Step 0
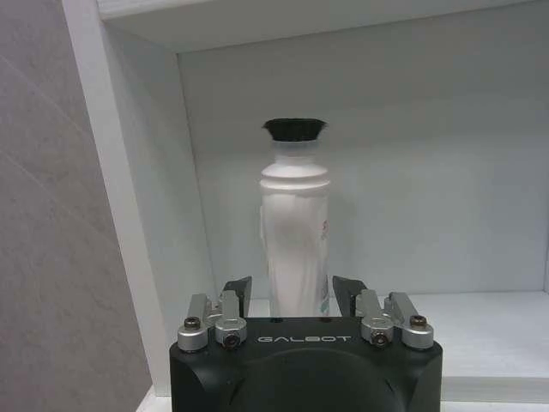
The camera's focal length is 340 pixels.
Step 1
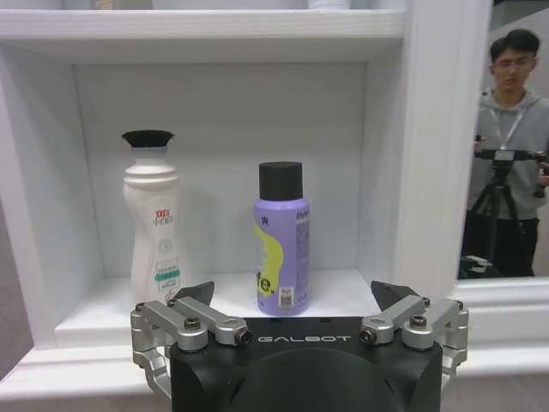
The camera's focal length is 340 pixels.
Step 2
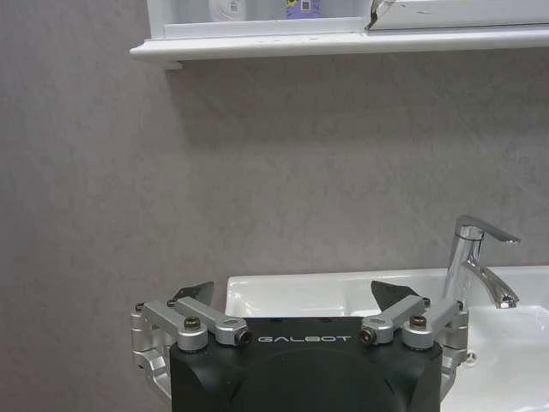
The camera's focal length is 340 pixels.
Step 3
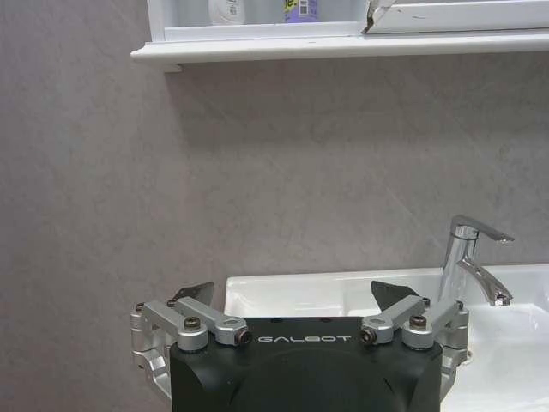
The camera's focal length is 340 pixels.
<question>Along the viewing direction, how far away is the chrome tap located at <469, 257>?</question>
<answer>approx. 53.6 centimetres</answer>
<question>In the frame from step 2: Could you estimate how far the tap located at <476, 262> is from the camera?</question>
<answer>approx. 52.3 centimetres</answer>
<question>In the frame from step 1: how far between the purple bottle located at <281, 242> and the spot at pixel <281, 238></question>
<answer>approx. 0.3 centimetres</answer>
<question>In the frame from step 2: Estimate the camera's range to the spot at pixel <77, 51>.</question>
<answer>approx. 52.4 centimetres</answer>
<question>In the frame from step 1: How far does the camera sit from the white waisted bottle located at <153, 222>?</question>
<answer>approx. 25.3 centimetres</answer>
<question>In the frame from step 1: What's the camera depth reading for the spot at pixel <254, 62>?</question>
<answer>approx. 28.8 centimetres</answer>
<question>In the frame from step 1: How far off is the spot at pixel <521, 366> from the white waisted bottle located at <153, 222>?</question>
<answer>approx. 30.6 centimetres</answer>
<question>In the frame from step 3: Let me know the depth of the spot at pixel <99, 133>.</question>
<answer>approx. 56.4 centimetres</answer>
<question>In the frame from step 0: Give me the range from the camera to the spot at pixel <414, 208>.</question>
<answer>approx. 25.3 centimetres</answer>
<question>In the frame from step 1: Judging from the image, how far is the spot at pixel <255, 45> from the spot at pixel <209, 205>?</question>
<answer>approx. 15.4 centimetres</answer>
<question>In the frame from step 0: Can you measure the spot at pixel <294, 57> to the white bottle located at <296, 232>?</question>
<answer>approx. 13.3 centimetres</answer>
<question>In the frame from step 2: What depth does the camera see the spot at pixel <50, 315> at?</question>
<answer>approx. 66.7 centimetres</answer>
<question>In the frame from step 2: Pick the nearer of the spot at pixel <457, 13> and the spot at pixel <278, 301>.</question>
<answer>the spot at pixel <457, 13></answer>
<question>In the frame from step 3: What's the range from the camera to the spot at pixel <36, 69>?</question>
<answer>approx. 53.6 centimetres</answer>
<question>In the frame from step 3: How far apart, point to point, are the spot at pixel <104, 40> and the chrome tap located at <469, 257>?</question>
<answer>approx. 67.1 centimetres</answer>
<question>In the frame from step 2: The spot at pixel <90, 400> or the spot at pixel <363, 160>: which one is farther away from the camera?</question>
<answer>the spot at pixel <90, 400></answer>
